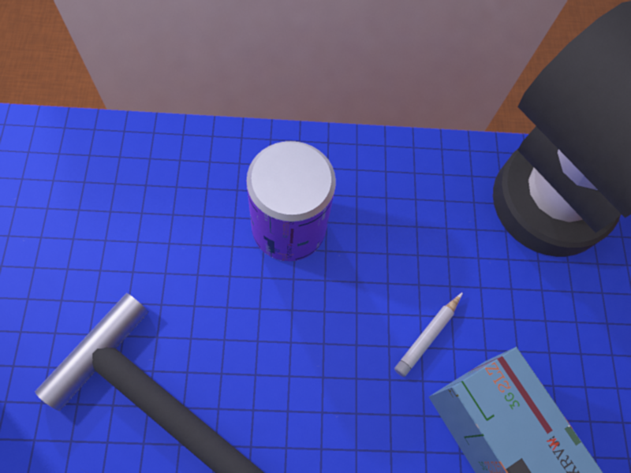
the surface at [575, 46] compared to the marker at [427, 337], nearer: the surface at [575, 46]
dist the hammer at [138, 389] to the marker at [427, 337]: 260mm
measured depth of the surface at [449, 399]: 472mm
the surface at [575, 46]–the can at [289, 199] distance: 231mm
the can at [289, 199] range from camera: 467mm
